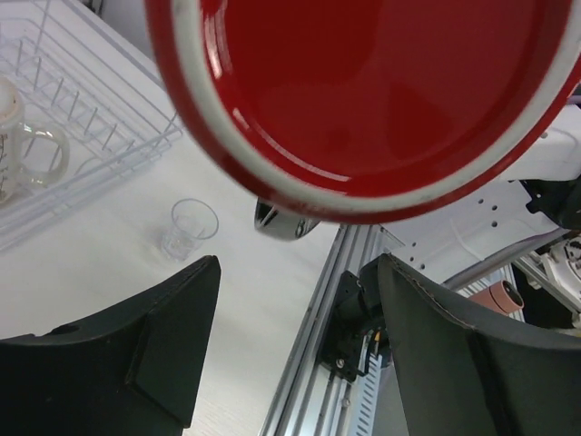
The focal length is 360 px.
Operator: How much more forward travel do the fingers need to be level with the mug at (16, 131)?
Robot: Roughly 7.1 in ahead of the tips.
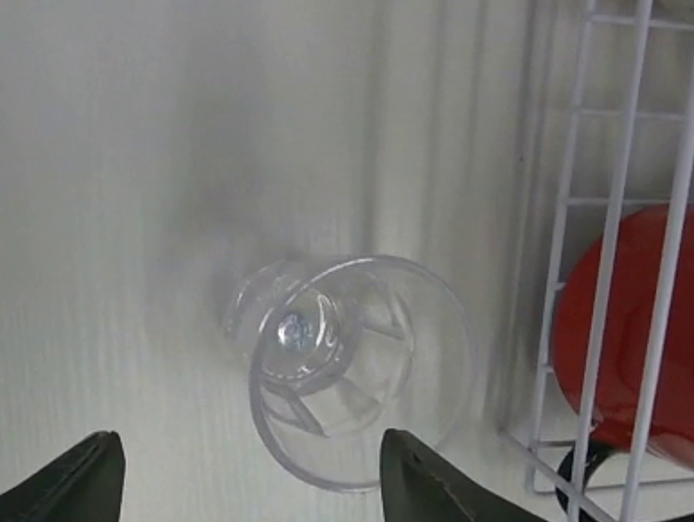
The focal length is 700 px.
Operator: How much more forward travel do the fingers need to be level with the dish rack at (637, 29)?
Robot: Roughly 4.6 in ahead of the tips.
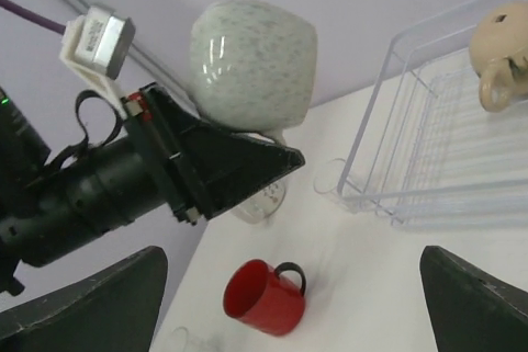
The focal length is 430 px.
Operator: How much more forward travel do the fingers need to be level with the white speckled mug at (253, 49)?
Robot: Roughly 6.8 in ahead of the tips.
